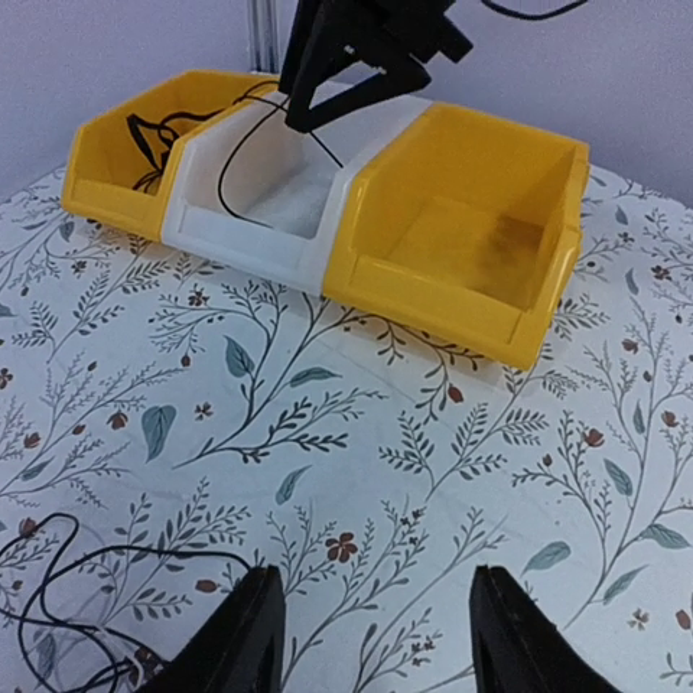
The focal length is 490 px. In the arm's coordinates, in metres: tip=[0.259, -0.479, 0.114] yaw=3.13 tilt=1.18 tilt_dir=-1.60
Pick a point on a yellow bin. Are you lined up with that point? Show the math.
Yellow bin: pixel (456, 246)
Going straight down, the gripper lands at: (363, 646)
Gap right in the image: about 0.062 m
Gap up in the image: about 0.257 m
Image right, in the arm's axes = (cos(yaw), sin(yaw)) = (cos(3.13), sin(3.13)) = (-1.000, 0.012)
Image up, in the arm's axes = (-sin(yaw), cos(yaw)) = (-0.012, -1.000)
Move = gap right * image right + gap up * image up = 0.062 * (-1.000, 0.012) + 0.257 * (-0.012, -1.000) = (-0.065, -0.256) m
Goal = tip + move = (0.259, -0.479) + (-0.065, -0.256) = (0.194, -0.735) m
Distance to move = sqrt((-0.065)^2 + (-0.256)^2) = 0.264 m
Lined up (within 0.02 m)? 0.264 >= 0.02, so no
